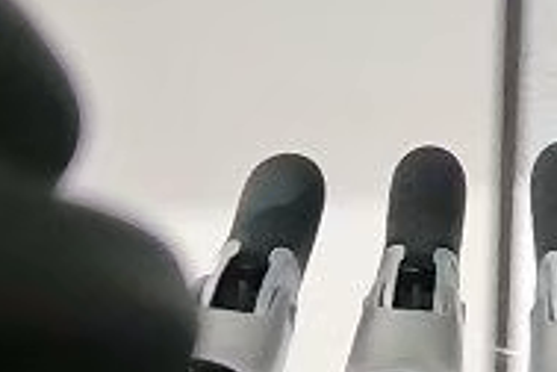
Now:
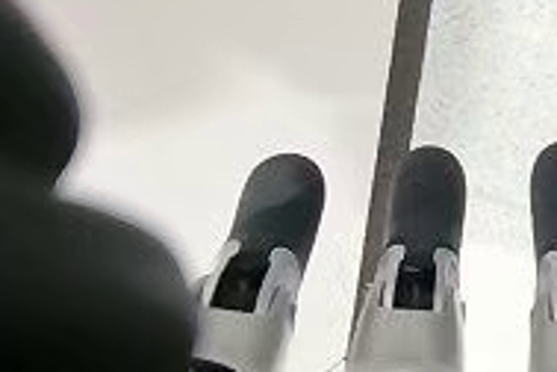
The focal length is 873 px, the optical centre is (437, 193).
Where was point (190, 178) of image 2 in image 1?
[328, 261]
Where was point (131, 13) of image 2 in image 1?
[266, 117]
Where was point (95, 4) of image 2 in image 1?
[237, 114]
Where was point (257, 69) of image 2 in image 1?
[377, 150]
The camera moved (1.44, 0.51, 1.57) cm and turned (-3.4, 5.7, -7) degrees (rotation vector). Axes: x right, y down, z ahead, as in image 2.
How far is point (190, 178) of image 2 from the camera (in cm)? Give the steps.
In image 1: (328, 261)
Lens distortion: small
With the camera's turn undone = (328, 261) rotated by (3.4, -5.7, 7) degrees = (234, 191)
Disparity in x = 234 - 190 = 44 px
Pixels from centre = 234 - 437 = -203 px
Depth = (focal length * move right - pixels from centre * move ahead) / disparity = (873 * 1.44 - (-203) * 1.57) / 44 = (1257.12 - (-318.71)) / 44 = 1575.83 / 44 = 35.8 cm
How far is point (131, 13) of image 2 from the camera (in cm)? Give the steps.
In image 1: (266, 117)
Lens distortion: small
With the camera's turn undone = (266, 117) rotated by (3.4, -5.7, 7) degrees = (186, 36)
Disparity in x = 186 - 131 = 55 px
Pixels from centre = 186 - 437 = -251 px
Depth = (focal length * move right - pixels from centre * move ahead) / disparity = (873 * 1.44 - (-251) * 1.57) / 55 = (1257.12 - (-394.07)) / 55 = 1651.19 / 55 = 30.0 cm
